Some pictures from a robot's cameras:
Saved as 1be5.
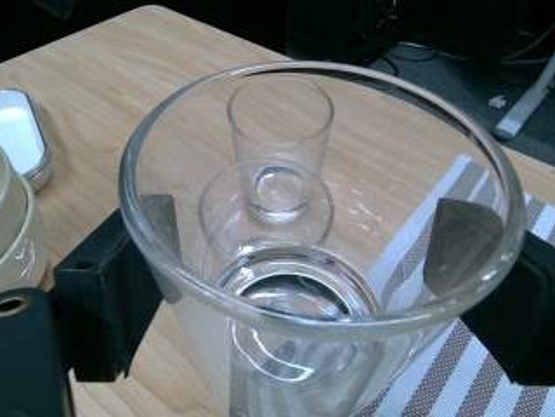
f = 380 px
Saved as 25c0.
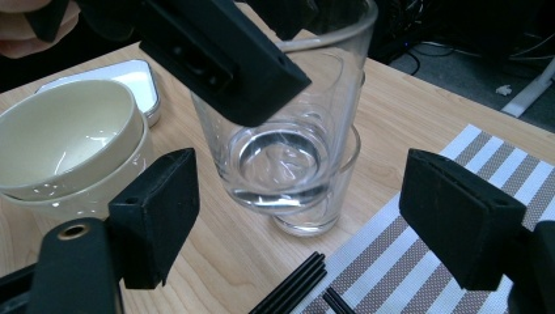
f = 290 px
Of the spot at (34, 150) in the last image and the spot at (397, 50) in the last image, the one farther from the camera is the spot at (397, 50) in the last image.
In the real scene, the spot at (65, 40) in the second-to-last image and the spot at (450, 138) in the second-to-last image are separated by 561 millimetres, point to point.
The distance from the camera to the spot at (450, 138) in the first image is 84 millimetres.
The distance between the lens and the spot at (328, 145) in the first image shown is 99 millimetres.
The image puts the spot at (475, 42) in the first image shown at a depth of 1446 millimetres.
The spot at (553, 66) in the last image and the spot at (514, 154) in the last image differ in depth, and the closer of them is the spot at (514, 154) in the last image.
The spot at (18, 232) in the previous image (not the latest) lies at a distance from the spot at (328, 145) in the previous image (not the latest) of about 194 millimetres.
